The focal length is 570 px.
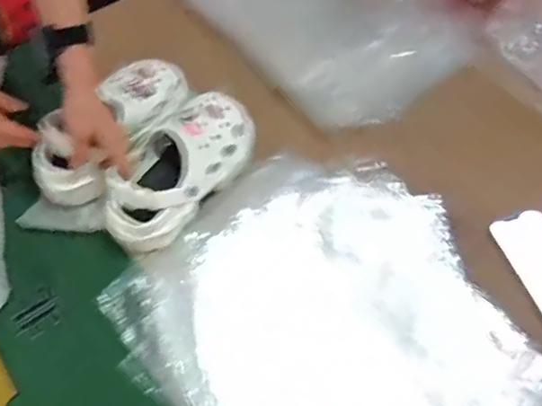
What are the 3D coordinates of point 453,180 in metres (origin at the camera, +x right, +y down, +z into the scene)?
(0.270, -0.034, 0.864)

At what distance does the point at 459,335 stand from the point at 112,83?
21.94 inches

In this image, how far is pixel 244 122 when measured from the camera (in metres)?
0.801

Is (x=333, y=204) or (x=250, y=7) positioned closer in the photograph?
(x=333, y=204)

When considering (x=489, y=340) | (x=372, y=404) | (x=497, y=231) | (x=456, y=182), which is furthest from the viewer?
(x=456, y=182)

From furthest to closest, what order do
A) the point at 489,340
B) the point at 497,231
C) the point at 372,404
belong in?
the point at 497,231
the point at 489,340
the point at 372,404

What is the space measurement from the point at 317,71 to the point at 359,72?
2.56 inches

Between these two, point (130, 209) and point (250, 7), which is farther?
point (250, 7)

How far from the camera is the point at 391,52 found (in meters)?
0.896

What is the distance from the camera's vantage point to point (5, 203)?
75.0cm

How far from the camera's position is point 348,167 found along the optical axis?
30.06 inches

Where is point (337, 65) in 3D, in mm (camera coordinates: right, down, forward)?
(103, -214, 894)

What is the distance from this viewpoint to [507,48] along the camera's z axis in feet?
3.082

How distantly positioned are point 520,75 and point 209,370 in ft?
2.193

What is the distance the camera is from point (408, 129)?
2.826 feet

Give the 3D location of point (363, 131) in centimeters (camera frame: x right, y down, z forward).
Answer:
(14.0, -10.9, 87.6)

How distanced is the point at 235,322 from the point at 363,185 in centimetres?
24.6

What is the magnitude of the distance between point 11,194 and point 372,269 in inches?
19.20

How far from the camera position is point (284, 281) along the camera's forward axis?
2.229ft

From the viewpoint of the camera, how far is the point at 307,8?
0.923m

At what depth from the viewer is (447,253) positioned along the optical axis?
73.9 cm

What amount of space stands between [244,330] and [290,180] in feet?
0.761

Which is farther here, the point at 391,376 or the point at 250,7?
the point at 250,7
